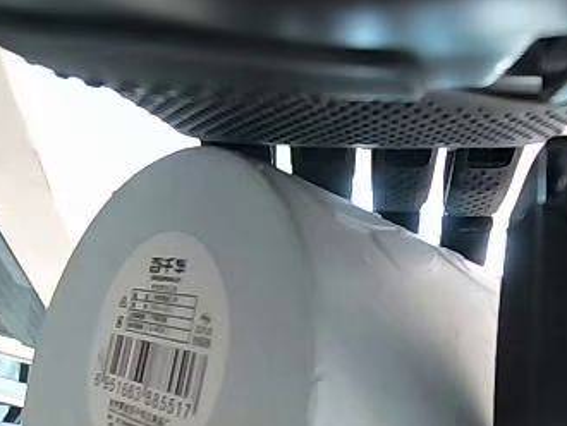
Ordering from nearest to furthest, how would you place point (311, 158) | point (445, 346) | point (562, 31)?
point (562, 31) < point (445, 346) < point (311, 158)

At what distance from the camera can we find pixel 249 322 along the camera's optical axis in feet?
0.20

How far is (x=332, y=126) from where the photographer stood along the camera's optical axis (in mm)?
78

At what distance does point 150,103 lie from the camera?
0.08 m

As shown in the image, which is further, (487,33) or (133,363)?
(133,363)

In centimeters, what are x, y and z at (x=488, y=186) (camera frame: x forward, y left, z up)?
(11.8, -4.8, 0.7)

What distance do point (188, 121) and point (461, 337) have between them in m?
0.05

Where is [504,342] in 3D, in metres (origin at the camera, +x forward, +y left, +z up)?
(0.058, -0.027, -0.016)

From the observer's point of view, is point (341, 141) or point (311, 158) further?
point (311, 158)

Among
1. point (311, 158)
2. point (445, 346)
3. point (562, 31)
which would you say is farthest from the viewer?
point (311, 158)

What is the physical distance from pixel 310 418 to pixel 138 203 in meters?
0.05

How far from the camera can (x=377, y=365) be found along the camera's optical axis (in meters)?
0.06

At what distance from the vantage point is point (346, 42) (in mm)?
50

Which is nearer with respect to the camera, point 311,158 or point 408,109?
point 408,109

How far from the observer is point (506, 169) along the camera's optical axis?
0.11 meters

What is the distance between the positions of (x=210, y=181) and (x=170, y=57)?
0.02 metres

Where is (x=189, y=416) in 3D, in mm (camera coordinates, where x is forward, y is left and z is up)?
(61, 11, -24)

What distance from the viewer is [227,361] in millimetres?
60

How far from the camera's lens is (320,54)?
0.05 meters

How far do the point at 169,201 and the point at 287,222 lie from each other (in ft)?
0.08

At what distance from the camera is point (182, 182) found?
80mm
